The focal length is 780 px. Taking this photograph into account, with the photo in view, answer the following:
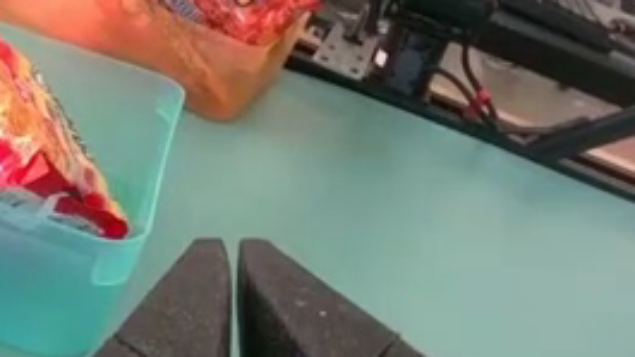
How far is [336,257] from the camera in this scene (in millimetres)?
466

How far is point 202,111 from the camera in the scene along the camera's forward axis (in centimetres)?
57.6

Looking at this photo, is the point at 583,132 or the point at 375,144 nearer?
the point at 375,144

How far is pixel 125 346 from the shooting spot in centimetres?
7.1

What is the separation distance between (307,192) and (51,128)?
0.223 meters

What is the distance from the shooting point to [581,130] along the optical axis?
0.771 meters

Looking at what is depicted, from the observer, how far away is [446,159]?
2.252 ft

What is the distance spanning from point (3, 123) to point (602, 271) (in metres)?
0.450

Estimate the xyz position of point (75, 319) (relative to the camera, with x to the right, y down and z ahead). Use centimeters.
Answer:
(-9.4, 5.6, 29.5)

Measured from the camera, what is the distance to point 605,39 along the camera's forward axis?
104.6 centimetres

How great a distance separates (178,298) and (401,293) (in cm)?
38.2

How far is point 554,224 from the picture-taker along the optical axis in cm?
64.4

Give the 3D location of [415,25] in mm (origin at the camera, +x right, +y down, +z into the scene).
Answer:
(87, -142, 740)

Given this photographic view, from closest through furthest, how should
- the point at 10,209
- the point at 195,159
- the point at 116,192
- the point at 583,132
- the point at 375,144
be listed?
the point at 10,209
the point at 116,192
the point at 195,159
the point at 375,144
the point at 583,132

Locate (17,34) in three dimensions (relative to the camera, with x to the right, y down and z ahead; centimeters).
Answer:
(-17.0, -8.2, 41.7)

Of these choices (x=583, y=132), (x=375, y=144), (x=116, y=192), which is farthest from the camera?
(x=583, y=132)

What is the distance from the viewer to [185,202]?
455 millimetres

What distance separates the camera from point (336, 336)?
0.078m

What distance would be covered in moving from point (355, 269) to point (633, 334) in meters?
0.186

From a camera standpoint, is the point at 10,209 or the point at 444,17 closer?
the point at 10,209

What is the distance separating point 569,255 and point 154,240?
0.326 meters

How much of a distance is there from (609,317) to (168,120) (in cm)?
31.0
